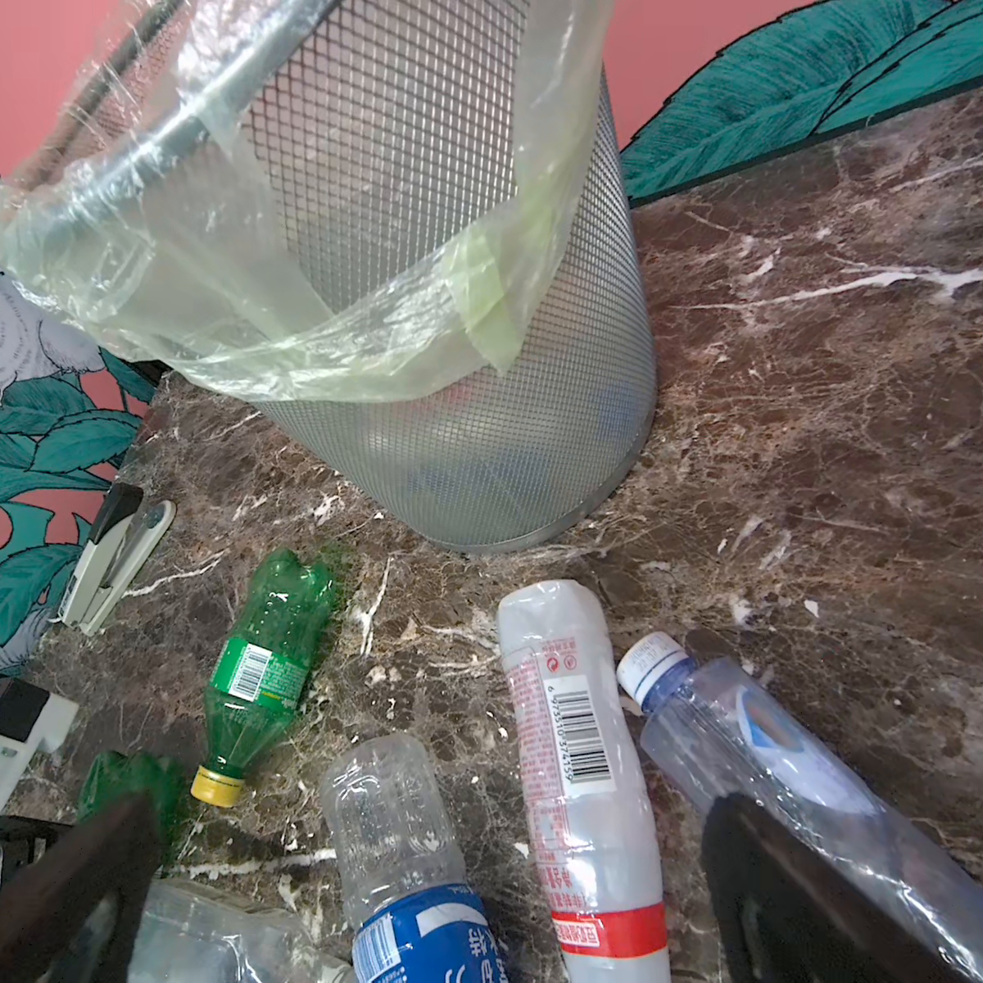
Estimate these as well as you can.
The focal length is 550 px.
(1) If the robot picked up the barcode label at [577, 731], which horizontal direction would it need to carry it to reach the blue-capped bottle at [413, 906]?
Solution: left
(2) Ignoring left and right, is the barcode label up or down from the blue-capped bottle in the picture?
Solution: up
